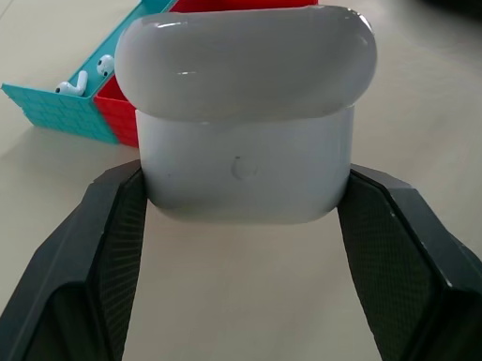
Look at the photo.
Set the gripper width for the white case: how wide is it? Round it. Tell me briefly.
The estimated width of the white case is 5 cm.

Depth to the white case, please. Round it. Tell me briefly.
The white case lies at roughly 8 cm from the camera.

